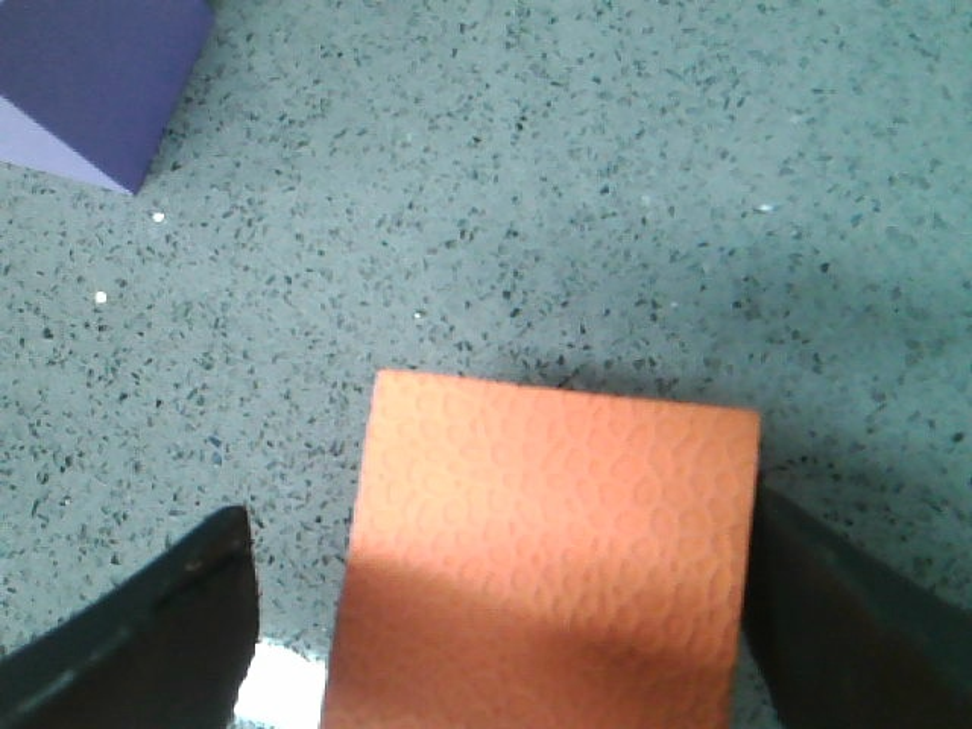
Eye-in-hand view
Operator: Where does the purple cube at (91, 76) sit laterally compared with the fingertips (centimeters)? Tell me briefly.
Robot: About 9.6 cm to the left, I think.
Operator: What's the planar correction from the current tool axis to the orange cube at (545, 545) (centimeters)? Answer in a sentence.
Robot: Translate 0.7 cm to the right and 0.5 cm up.
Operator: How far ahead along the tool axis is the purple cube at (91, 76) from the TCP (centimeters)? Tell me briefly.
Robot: 9.2 cm from the fingertips.
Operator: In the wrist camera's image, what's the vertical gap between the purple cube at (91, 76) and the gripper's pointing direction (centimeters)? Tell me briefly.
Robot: Should be 6.8 cm up.
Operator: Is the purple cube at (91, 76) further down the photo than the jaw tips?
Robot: No.
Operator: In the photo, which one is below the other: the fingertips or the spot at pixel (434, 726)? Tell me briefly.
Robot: In the photo, the spot at pixel (434, 726) is below the fingertips.
